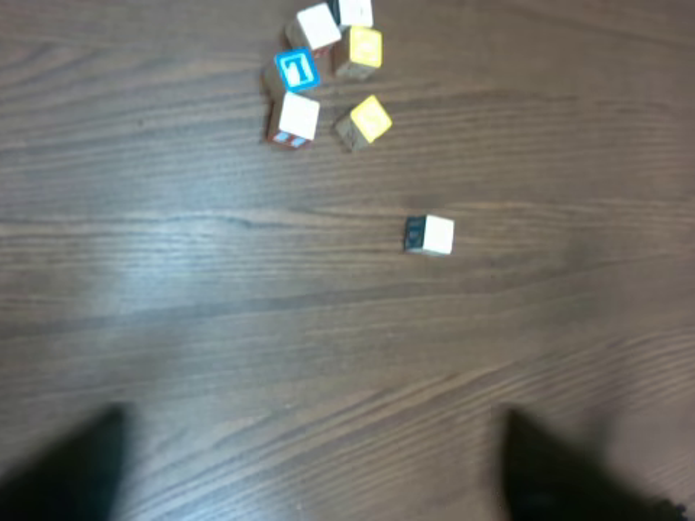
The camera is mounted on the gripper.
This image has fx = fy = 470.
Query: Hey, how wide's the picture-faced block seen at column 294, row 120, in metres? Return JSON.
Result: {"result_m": 0.035}
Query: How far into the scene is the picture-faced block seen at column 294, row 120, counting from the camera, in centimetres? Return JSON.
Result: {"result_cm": 36.2}
